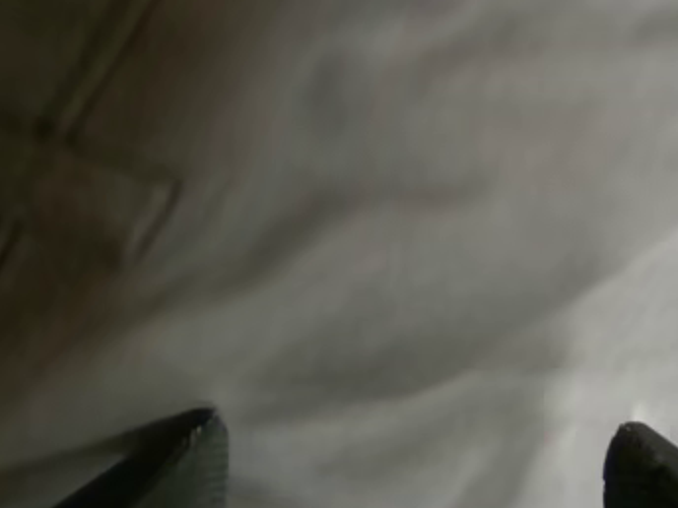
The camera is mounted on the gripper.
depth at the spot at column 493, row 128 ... 9.5 centimetres.
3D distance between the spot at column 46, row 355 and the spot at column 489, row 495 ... 8.1 centimetres.
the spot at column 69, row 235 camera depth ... 8.5 centimetres.
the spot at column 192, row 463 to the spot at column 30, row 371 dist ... 2.4 centimetres.
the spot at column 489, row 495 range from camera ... 12.1 centimetres.
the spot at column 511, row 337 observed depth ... 11.0 centimetres.
